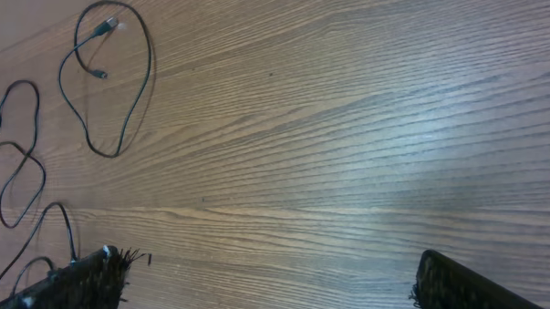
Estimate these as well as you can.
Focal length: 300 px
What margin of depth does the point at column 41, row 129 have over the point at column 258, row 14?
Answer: About 23.2 centimeters.
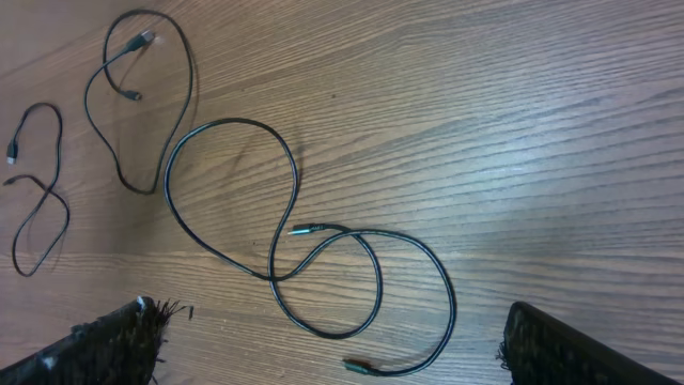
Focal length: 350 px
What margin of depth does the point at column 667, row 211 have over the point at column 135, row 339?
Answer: About 17.0 centimeters.
